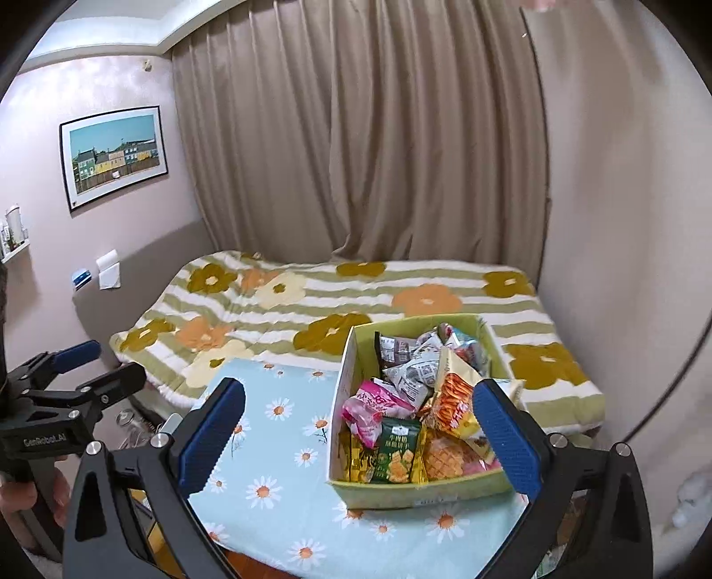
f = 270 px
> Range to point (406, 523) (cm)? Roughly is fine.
Approximately 28 cm
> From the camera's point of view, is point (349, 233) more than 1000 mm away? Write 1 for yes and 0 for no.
1
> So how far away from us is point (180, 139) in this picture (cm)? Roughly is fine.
Approximately 132 cm
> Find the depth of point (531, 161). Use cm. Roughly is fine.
Approximately 101 cm
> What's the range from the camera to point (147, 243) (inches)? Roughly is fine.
Approximately 48 in
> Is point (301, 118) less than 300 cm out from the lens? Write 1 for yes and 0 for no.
1
